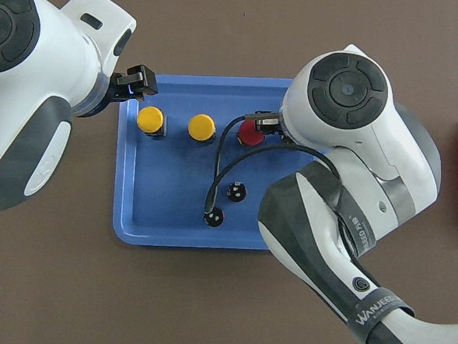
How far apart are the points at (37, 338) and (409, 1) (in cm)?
79.8
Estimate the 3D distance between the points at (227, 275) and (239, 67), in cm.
33.3
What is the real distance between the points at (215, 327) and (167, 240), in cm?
15.3
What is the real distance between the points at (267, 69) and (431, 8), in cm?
29.1
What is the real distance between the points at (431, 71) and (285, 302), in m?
0.440
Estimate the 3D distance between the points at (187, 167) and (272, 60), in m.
0.224
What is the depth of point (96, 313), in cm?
82.2
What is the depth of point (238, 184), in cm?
82.9
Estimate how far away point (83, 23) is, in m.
0.525
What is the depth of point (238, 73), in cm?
87.4
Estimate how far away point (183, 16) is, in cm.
88.1
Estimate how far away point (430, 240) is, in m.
0.840
